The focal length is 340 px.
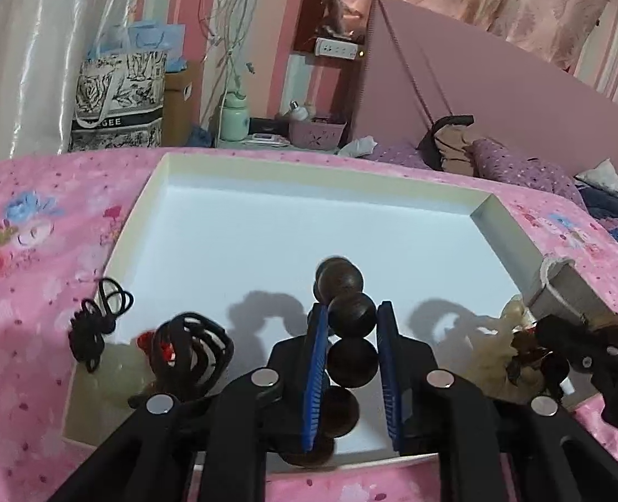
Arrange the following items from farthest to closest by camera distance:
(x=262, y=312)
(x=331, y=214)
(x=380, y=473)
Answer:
(x=331, y=214) > (x=262, y=312) > (x=380, y=473)

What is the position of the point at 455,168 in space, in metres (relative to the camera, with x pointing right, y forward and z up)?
(0.473, 1.022, 0.265)

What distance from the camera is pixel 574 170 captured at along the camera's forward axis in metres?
1.397

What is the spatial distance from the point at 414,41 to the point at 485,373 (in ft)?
3.695

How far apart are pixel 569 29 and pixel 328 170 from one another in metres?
1.650

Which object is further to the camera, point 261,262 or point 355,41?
point 355,41

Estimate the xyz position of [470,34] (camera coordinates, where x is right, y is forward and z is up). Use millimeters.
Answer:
(577, 978, 800)

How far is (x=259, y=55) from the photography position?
1001 millimetres

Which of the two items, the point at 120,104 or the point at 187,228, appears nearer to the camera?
the point at 187,228

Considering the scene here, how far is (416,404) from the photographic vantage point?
0.070 meters

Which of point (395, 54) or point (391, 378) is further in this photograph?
point (395, 54)

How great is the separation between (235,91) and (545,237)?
39.17 inches

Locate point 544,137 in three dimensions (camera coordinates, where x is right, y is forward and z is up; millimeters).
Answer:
(1080, 1254, 520)

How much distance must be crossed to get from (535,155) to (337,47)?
103.2 cm

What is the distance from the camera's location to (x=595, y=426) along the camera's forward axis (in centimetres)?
15.5

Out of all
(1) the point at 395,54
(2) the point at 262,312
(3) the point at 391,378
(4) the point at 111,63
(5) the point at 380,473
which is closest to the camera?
(3) the point at 391,378

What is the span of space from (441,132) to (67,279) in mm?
1184

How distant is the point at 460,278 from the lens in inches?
10.33

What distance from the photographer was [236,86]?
1043mm

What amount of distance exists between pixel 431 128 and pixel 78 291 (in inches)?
47.34

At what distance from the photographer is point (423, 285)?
0.250 metres

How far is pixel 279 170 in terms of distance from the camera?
0.954ft

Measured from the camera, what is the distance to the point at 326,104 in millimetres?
1156
